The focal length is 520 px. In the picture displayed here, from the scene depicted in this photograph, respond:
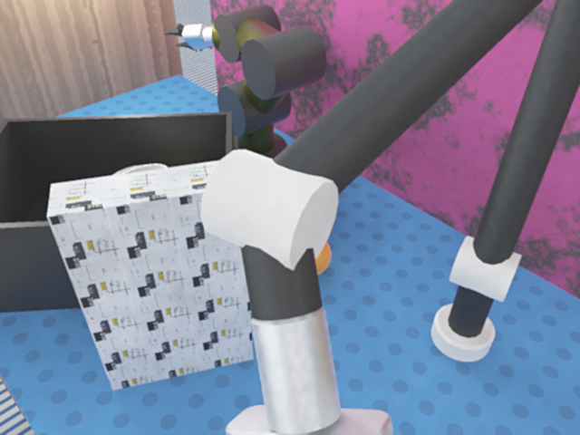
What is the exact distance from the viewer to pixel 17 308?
0.797 meters

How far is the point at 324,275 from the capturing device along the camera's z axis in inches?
34.09

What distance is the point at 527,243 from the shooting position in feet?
3.350

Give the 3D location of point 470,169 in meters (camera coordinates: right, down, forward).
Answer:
(0.363, -0.097, 1.043)

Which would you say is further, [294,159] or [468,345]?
[468,345]

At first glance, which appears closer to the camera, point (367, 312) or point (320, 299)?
point (320, 299)

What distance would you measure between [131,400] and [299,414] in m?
0.433

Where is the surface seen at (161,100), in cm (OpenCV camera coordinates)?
(-33.0, -30.2, 133.7)

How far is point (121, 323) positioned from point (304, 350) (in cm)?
36.1

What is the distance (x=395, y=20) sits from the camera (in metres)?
1.019

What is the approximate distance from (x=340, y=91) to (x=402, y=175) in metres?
0.244

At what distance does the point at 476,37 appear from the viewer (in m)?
0.379

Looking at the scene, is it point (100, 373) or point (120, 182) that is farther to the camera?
point (100, 373)

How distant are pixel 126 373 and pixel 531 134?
57.4 centimetres

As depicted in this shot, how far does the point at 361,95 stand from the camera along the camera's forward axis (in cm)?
35.9

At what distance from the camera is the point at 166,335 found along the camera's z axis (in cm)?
65.8

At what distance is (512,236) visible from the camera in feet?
2.041
